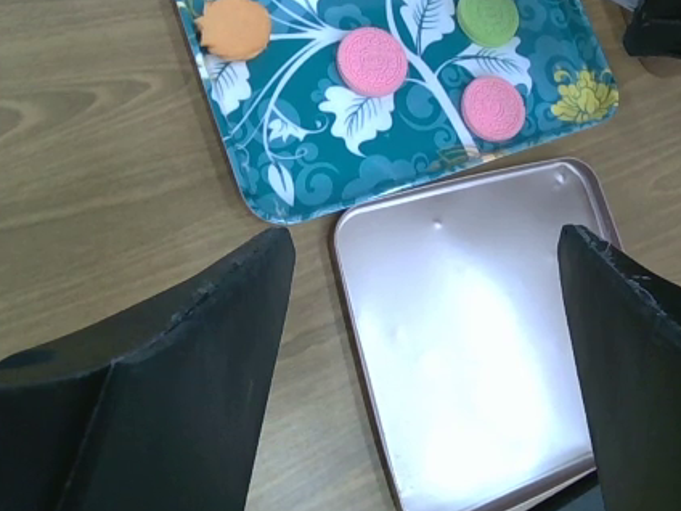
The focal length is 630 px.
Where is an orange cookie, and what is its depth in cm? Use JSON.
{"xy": [235, 26], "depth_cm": 35.2}
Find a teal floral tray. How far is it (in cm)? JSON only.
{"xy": [313, 150], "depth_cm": 36.4}
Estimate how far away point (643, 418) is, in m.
0.094
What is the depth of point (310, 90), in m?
0.372
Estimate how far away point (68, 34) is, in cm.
33.4
